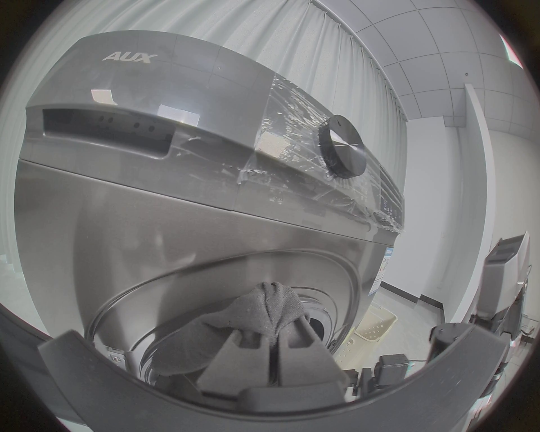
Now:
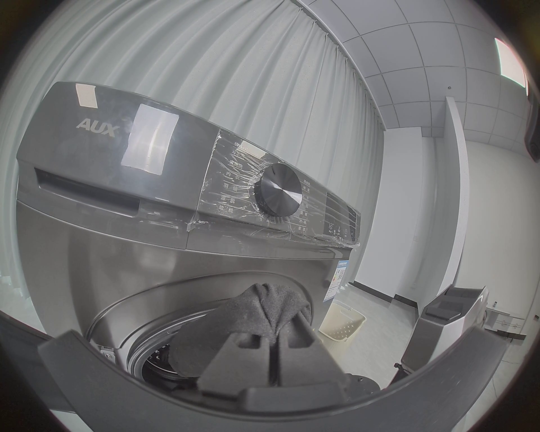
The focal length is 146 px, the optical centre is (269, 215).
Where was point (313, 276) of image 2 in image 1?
[364, 263]
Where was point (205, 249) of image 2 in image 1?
[260, 212]
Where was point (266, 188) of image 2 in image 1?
[334, 139]
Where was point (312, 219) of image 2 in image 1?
[370, 190]
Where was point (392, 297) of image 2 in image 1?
[418, 297]
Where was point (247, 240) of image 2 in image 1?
[310, 206]
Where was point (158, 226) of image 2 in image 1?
[196, 172]
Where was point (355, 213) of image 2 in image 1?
[400, 195]
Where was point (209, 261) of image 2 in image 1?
[263, 231]
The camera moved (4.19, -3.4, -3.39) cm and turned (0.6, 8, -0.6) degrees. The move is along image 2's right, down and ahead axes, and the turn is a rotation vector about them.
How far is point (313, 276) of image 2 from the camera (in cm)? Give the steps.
Match in image 1: (364, 263)
Lens distortion: too large to triangulate
Depth by eye ≈ 25.6 cm
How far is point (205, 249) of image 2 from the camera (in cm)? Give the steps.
Match in image 1: (260, 212)
Lens distortion: small
With the camera's turn undone = (260, 212) rotated by (-0.6, -8, 0.6) degrees = (239, 213)
Disparity in y = 213 − 249 = -36 px
Pixels from centre = 213 − 215 = -2 px
Depth = (focal length × move down − pixels from centre × move ahead) ÷ disparity = (146 × (-3.4) − (-2) × (-3.39)) ÷ (-36) = (-496.4 − 6.78) ÷ (-36) = -503.18 ÷ (-36) = 14.0 cm
